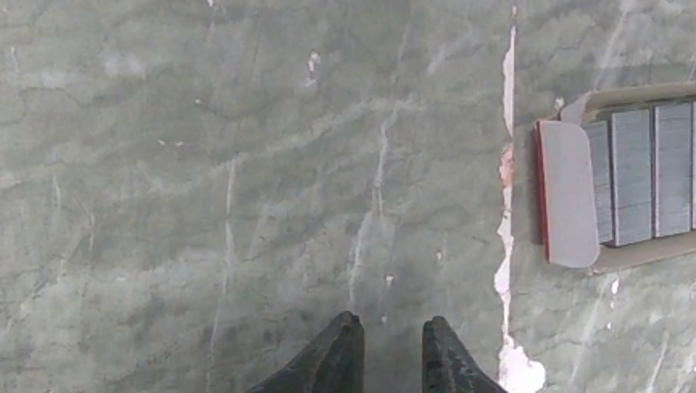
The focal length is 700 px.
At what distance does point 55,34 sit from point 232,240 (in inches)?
1.94

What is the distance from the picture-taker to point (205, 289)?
0.145 meters

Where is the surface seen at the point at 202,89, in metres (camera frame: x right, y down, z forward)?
(-0.028, -0.021, 0.141)

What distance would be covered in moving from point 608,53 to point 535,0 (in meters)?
0.025

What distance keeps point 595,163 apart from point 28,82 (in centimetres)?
12.4

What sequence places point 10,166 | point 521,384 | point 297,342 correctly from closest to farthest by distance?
point 10,166 → point 297,342 → point 521,384

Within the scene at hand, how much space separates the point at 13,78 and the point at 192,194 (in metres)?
0.037

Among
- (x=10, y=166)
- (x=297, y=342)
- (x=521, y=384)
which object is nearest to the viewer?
(x=10, y=166)

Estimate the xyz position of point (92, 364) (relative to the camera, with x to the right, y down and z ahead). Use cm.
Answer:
(-4.9, 3.3, 13.9)

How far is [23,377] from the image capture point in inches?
5.31

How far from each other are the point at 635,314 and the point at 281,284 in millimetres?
102

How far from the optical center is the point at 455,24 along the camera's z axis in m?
0.158

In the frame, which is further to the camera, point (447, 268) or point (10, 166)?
point (447, 268)

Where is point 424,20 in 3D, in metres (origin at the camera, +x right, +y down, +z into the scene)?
(0.017, -0.039, 0.156)

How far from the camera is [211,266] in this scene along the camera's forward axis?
0.145 m

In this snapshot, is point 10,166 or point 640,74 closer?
point 10,166

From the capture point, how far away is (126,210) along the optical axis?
0.138 meters

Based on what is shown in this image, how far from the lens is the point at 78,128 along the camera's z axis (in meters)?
0.134

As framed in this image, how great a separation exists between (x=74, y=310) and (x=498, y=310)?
0.096 meters

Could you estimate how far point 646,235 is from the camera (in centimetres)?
17.6

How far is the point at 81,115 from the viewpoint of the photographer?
5.28 inches

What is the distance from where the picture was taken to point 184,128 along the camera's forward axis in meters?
0.141

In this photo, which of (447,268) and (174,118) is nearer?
(174,118)
